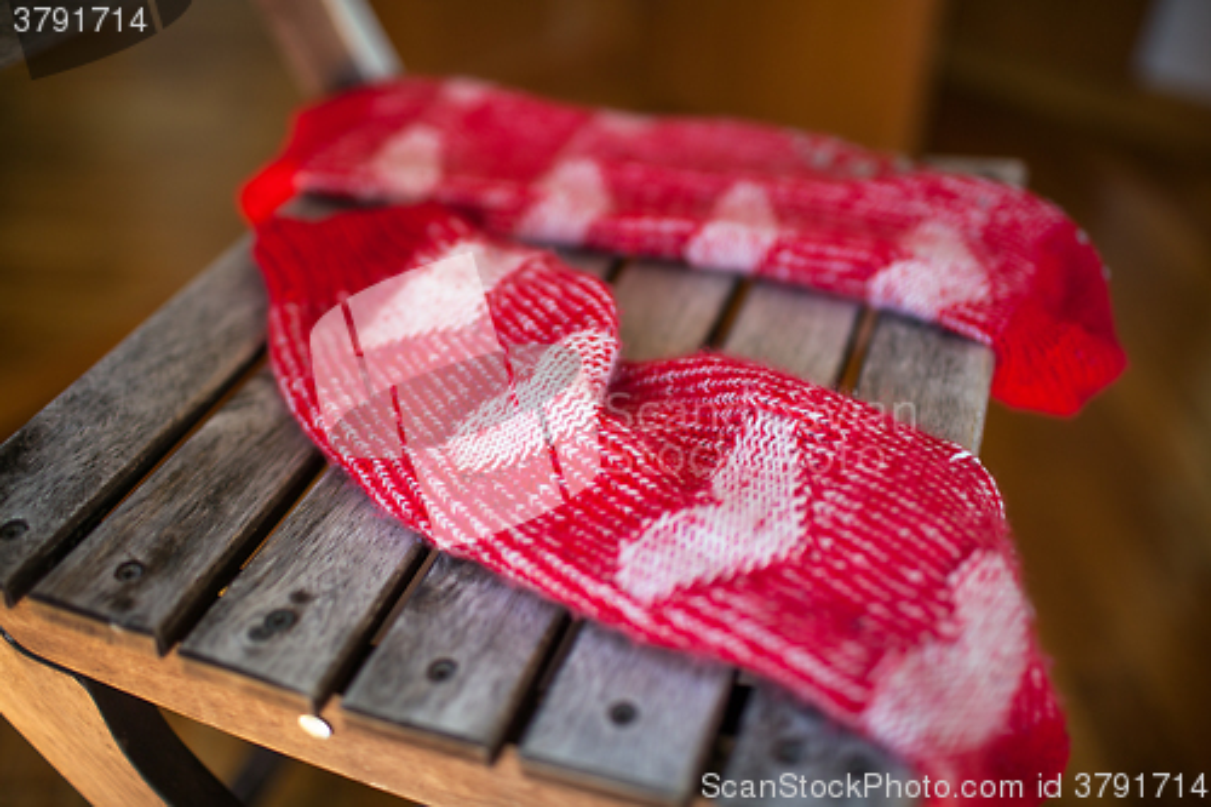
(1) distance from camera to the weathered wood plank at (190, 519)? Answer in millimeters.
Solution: 420 millimeters
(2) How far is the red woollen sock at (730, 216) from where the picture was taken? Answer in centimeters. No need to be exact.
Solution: 53 centimeters
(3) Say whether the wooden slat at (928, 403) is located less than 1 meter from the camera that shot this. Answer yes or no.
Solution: yes
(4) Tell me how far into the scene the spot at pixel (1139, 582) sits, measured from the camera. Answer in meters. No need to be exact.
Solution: 0.69 meters
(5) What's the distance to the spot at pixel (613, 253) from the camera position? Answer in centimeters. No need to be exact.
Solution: 55 centimeters
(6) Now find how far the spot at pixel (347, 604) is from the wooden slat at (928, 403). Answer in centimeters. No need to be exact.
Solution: 22 centimeters
